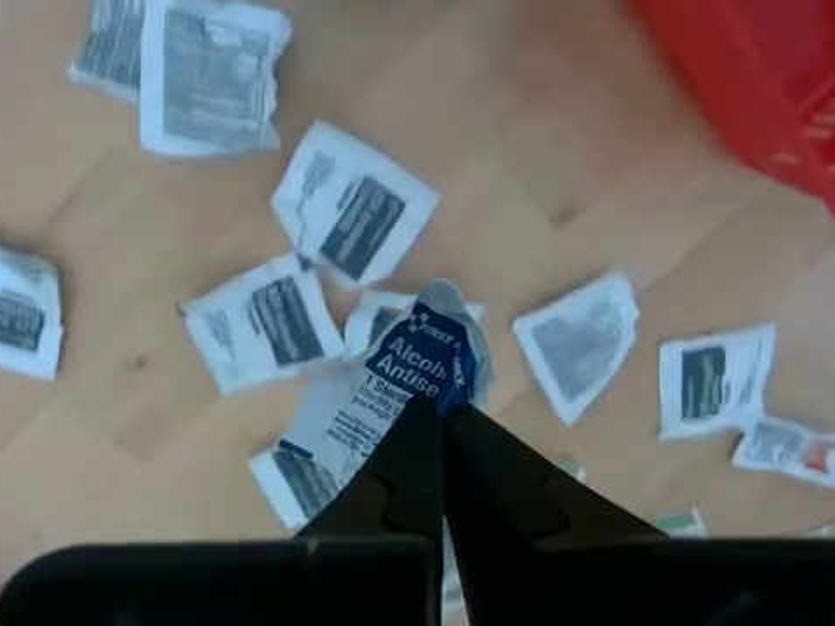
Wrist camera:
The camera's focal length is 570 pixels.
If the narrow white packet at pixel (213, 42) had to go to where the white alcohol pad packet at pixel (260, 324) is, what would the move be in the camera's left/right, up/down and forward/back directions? 0.7 cm right / 9.1 cm down / 4.1 cm forward
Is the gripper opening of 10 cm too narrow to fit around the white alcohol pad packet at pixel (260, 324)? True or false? false
